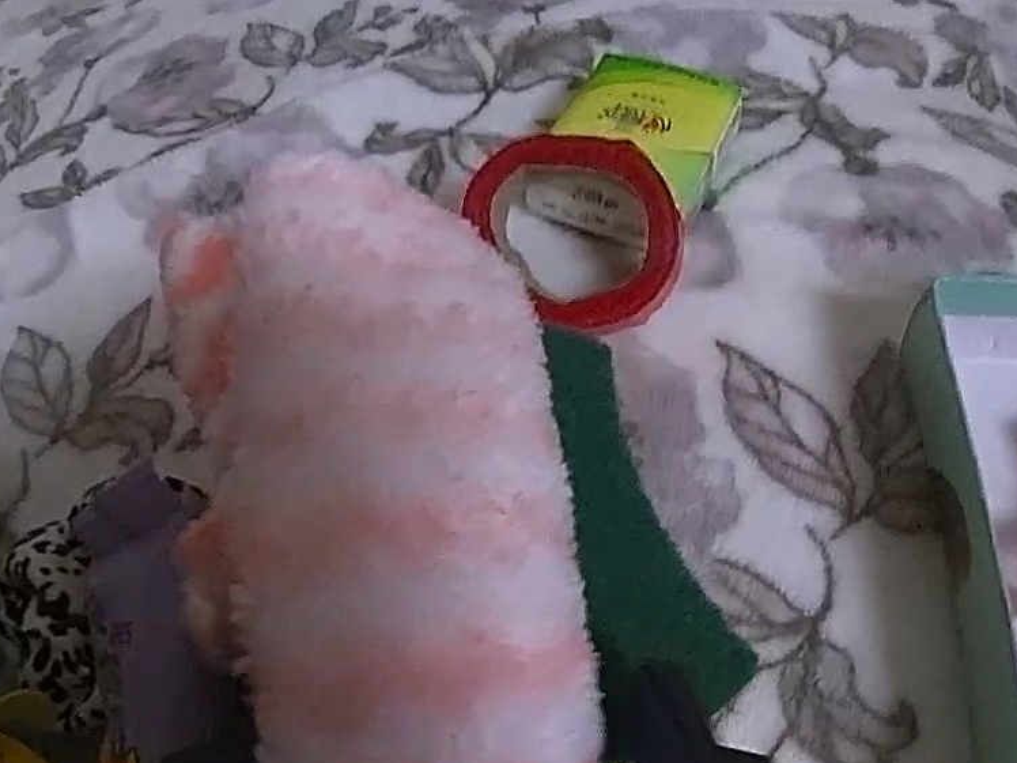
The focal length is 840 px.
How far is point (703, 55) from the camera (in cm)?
26.9
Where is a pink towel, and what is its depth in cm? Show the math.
Location: (380, 556)
Edge pixels: (251, 684), (584, 623)
Size in pixels = √((584 − 251)² + (684 − 623)²) = 339 px
Physical size ≈ 4.2 cm
Distance from the camera = focal length × physical size ÷ size in pixels = 840 × 4.2 ÷ 339 = 10.4 cm
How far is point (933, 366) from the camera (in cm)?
17.1
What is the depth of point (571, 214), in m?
0.233
